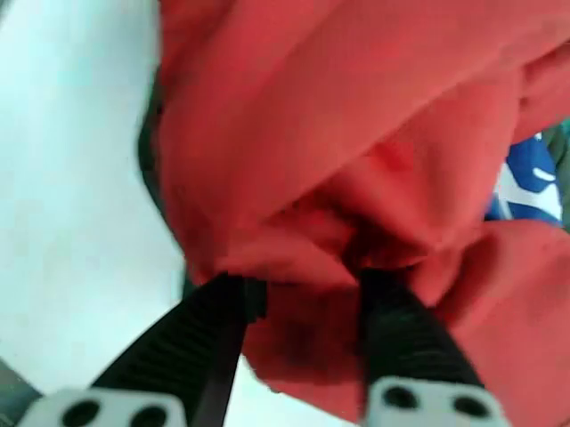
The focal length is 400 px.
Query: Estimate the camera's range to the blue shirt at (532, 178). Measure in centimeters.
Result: 14.9cm
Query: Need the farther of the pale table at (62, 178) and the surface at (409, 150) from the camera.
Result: the pale table at (62, 178)
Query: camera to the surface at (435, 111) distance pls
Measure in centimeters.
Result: 11.1cm
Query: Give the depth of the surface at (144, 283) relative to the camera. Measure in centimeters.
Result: 18.7cm
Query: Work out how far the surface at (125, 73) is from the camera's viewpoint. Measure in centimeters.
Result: 16.1cm
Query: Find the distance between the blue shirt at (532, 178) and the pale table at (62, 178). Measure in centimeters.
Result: 18.6cm
